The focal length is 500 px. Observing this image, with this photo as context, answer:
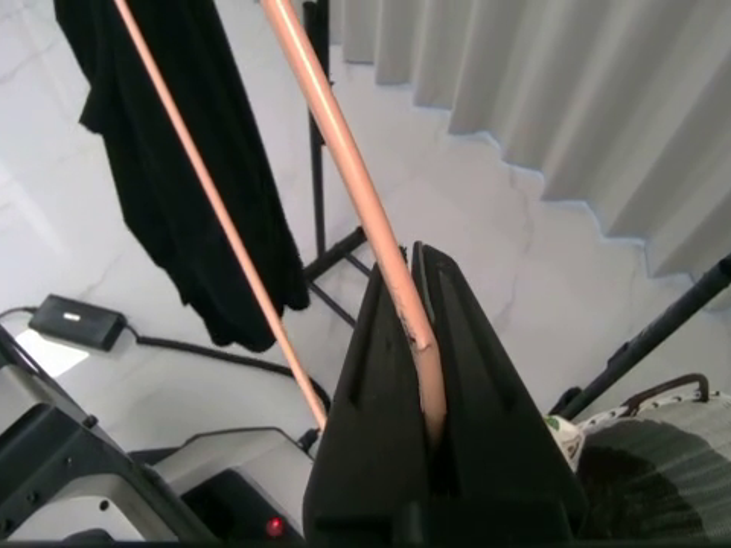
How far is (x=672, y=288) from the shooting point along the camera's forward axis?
4.664 ft

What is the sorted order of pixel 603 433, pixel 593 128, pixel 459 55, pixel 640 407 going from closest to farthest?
pixel 640 407
pixel 603 433
pixel 593 128
pixel 459 55

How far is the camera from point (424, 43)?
1.61 m

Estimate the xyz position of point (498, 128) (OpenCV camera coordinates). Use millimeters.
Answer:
(454, -495, 1676)

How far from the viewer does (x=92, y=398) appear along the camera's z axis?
116.3 cm

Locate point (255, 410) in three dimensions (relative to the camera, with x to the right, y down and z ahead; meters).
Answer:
(-0.262, 0.324, 1.174)

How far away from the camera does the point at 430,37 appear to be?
1.58 m

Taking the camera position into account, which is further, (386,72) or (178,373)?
(386,72)

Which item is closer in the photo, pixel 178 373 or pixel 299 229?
pixel 178 373

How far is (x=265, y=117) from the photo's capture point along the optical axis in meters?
1.75

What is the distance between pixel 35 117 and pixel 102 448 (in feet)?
5.42

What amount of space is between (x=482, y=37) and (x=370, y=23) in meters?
0.50

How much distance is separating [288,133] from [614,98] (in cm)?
101.9

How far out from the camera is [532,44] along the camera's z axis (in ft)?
4.58

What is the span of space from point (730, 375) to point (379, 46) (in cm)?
149.6

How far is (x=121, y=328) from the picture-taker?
4.091ft

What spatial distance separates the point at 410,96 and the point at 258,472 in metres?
1.45

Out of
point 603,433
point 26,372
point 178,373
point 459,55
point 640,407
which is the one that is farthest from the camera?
point 459,55

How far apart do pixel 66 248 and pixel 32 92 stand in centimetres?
73.2

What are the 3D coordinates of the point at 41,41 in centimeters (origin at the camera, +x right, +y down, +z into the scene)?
(-122.2, -87.8, 185.7)

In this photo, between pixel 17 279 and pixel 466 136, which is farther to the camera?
pixel 466 136

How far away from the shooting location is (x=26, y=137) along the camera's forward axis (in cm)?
159.4

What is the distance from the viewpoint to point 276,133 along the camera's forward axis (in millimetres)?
1714
